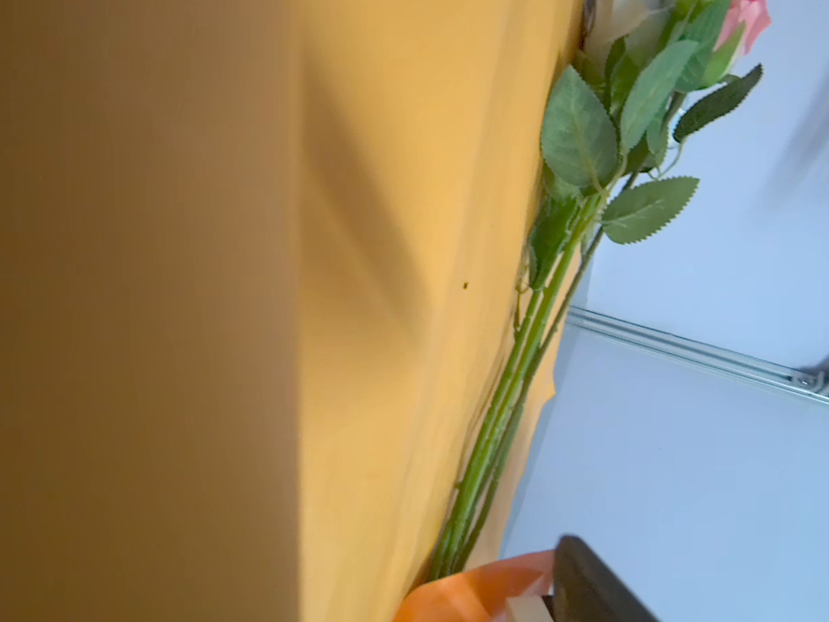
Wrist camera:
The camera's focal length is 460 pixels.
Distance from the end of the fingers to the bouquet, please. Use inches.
~11.3 inches
